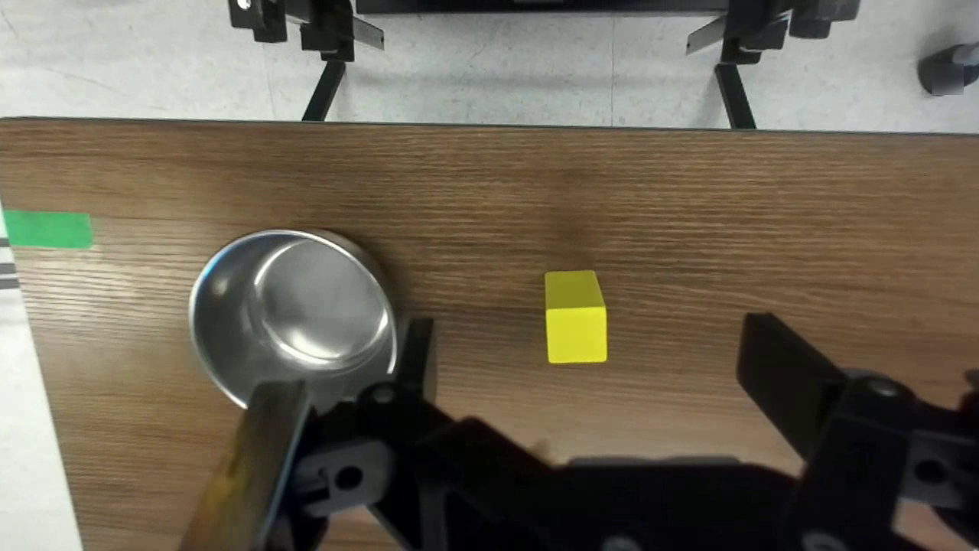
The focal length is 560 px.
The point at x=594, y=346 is 0.06 m above the table.
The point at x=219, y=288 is 0.03 m above the table.
